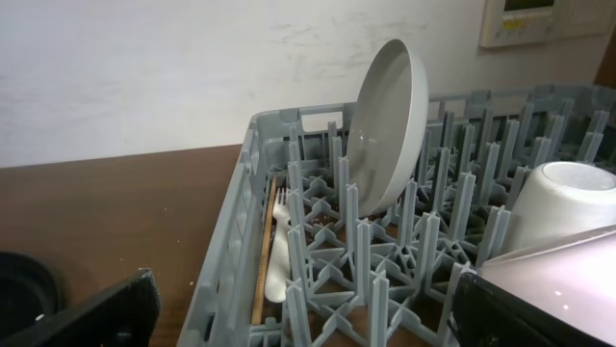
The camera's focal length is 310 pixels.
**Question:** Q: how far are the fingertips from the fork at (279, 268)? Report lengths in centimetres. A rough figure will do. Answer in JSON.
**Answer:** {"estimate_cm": 21}

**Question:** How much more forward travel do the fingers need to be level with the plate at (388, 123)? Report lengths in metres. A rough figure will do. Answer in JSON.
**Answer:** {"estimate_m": 0.27}

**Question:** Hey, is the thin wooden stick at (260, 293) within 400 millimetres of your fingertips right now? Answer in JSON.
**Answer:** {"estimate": true}

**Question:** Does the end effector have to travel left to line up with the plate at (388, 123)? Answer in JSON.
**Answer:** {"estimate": false}

